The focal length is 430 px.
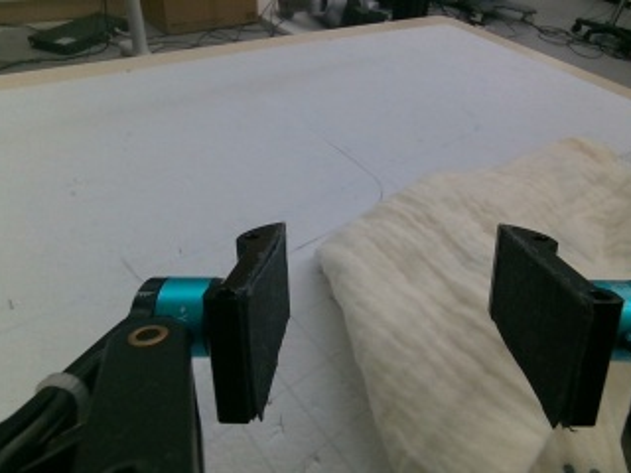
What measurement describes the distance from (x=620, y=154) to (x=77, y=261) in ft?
1.22

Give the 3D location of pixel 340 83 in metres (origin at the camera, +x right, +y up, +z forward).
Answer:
(0.021, 0.130, 0.363)

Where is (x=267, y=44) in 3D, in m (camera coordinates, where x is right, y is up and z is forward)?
(-0.046, 0.187, 0.419)

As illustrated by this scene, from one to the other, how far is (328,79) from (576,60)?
2927 mm

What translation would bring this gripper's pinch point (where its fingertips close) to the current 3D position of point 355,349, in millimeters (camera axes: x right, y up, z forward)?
(-3, -36, 50)

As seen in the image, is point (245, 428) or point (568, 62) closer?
point (245, 428)

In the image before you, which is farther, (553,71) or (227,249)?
(553,71)

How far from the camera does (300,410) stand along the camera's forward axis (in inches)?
5.99

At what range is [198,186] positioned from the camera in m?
0.24

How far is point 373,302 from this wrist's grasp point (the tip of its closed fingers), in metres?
0.06

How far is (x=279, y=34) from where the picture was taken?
91.49 inches

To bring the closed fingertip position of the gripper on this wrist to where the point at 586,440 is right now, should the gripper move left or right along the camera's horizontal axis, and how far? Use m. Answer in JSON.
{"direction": "right", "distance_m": 0.067}

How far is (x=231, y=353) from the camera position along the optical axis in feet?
0.24

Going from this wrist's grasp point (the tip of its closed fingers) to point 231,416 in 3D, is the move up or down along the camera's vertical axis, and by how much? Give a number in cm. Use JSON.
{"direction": "down", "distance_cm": 2.4}

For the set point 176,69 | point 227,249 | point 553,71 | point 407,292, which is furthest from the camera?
point 553,71

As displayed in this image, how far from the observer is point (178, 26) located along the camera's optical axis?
7.163ft

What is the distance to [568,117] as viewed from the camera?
35.8 cm

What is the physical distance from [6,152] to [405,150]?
23.7 centimetres

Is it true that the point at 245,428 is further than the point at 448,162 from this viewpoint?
No

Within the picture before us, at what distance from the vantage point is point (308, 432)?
0.481ft

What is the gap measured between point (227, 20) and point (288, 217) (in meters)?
2.42

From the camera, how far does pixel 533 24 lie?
3.04 m

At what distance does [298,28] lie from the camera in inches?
91.24

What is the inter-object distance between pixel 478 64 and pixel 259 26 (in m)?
2.23

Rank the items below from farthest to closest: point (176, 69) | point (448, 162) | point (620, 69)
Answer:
point (620, 69), point (176, 69), point (448, 162)

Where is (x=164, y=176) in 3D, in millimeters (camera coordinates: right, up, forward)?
(-84, 34, 247)

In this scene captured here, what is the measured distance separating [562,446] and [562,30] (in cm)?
376.4
